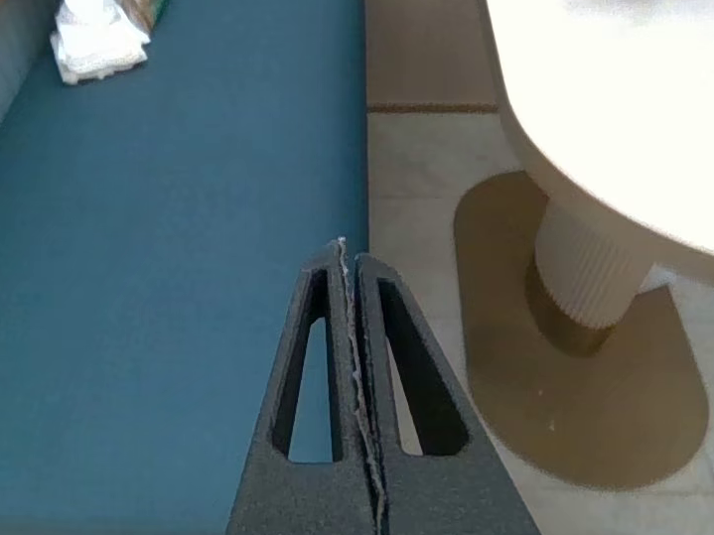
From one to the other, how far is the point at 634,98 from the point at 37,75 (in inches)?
32.88

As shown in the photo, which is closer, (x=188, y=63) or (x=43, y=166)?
(x=43, y=166)

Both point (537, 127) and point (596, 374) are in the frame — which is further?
point (596, 374)

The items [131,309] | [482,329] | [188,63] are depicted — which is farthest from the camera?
[482,329]

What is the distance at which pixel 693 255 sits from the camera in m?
0.331

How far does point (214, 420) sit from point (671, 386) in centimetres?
81.8

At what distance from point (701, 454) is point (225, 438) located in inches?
31.05

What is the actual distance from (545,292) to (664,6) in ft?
2.191

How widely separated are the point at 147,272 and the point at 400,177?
0.849 metres

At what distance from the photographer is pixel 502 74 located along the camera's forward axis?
1.398ft

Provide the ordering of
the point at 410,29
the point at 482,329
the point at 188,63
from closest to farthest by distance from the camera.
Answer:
the point at 188,63
the point at 482,329
the point at 410,29

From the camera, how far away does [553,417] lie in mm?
1036

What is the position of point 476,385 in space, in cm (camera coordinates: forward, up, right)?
(107.4, -19.4, 18.9)

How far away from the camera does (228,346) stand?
61.1 centimetres

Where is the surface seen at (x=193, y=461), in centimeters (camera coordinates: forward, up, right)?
(53.3, -16.5, -14.0)

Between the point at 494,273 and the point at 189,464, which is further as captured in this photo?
the point at 494,273

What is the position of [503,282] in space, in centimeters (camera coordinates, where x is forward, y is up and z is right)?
(121.7, -2.9, 26.2)

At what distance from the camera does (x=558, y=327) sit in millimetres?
1090

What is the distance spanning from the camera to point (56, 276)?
66.3 centimetres

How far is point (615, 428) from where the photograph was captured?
3.379 ft

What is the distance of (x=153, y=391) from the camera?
1.888ft

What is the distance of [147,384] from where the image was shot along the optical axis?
1.902 ft

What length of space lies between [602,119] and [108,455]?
1.486ft
